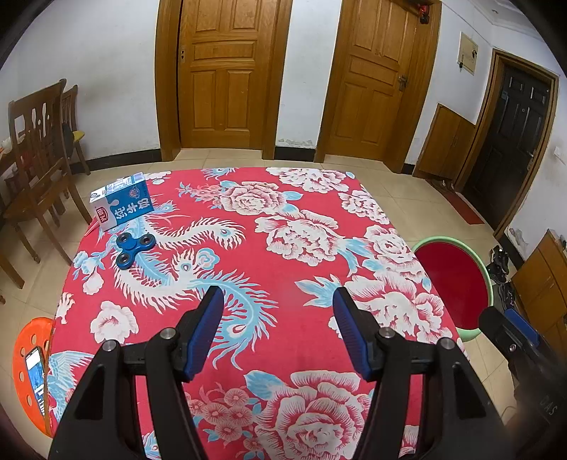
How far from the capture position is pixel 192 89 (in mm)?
1473

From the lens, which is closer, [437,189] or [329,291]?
[329,291]

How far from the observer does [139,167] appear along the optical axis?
1.56 meters

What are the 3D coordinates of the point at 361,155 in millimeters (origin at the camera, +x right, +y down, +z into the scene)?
(859, -830, 2088)

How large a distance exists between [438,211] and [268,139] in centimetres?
163.0

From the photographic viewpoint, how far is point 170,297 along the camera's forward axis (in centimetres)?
23.0

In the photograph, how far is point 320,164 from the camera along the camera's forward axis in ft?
6.01

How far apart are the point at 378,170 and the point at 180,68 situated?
2.10 m

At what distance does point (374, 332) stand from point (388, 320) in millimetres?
196

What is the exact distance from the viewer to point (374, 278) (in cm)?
28.1

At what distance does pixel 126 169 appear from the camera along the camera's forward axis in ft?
5.04

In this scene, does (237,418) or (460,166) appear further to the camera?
(460,166)

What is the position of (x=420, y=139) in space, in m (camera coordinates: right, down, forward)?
(1.434, -0.966, 1.739)

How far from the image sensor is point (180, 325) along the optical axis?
0.08 meters

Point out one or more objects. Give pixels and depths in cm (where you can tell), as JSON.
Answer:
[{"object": "blue fidget spinner", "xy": [135, 250], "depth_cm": 26.2}, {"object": "orange stool", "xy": [22, 381]}, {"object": "red flowered cloth", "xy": [284, 255], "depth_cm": 29.9}]

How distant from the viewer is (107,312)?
194 millimetres

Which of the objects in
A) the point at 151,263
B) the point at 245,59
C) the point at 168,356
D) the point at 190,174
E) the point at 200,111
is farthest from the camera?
the point at 200,111

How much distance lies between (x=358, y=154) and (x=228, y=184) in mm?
2037
